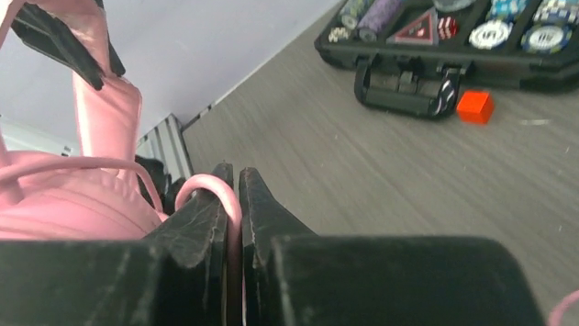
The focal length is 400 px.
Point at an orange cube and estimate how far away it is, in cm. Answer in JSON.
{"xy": [475, 104], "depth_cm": 41.7}
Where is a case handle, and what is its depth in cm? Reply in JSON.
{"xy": [400, 99], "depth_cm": 48.2}
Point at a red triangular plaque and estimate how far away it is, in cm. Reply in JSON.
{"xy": [418, 32], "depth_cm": 49.4}
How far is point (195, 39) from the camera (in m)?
0.778
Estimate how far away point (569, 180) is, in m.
0.346
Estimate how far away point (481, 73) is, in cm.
42.7
